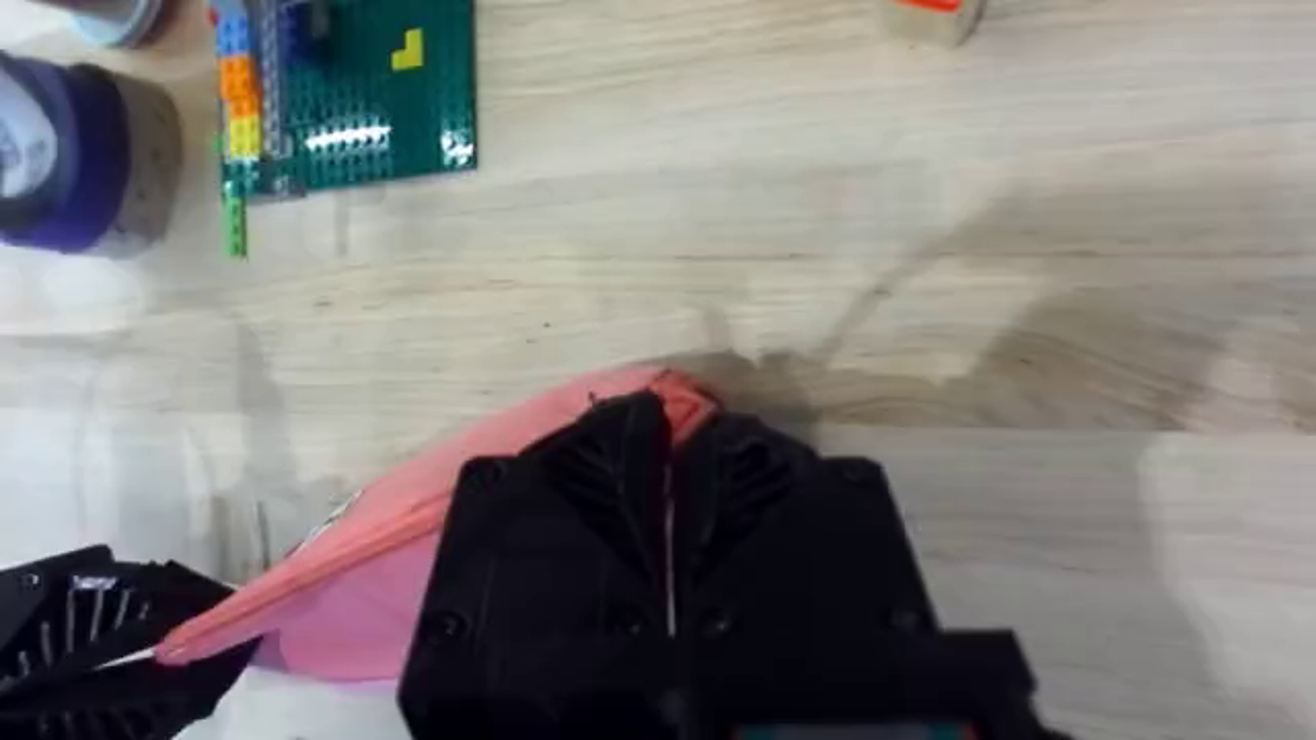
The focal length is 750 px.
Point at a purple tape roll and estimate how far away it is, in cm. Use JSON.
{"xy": [75, 91], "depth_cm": 37.4}
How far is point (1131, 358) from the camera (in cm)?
23.9
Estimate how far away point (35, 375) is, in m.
0.464
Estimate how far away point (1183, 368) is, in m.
0.234
